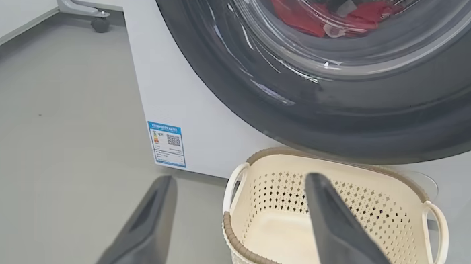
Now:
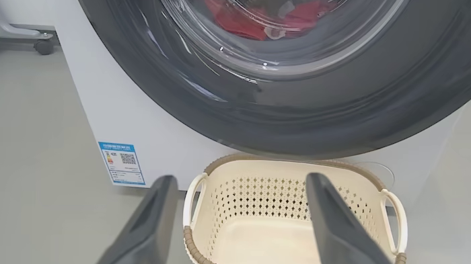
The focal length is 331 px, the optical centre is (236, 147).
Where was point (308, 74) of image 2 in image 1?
[366, 76]
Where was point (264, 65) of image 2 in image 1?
[326, 64]
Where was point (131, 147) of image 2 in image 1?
[178, 129]
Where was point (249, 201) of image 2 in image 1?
[286, 195]
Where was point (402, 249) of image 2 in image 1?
[440, 263]
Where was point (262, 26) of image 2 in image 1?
[322, 23]
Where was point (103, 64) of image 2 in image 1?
[163, 47]
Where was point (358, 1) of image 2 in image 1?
[427, 7]
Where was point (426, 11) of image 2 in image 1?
out of view
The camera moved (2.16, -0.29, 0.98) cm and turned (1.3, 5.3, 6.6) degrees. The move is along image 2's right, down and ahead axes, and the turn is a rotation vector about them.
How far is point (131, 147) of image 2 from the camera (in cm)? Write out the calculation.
Same point in image 1: (178, 129)
Lens distortion: small
Corrected for the turn = (178, 129) rotated by (-1.3, -5.3, -6.6) degrees = (145, 145)
Shift in x = 145 - 131 = 14 px
Pixels from centre = 145 - 236 = -91 px
Depth = (focal length * move right - pixels from centre * move ahead) / shift = (331 * 2.16 - (-91) * 0.98) / 14 = (714.96 - (-89.18)) / 14 = 804.14 / 14 = 57.4 cm
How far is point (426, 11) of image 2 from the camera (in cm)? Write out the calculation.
Same point in image 1: out of view, so can't triangulate
Depth: about 35.4 cm
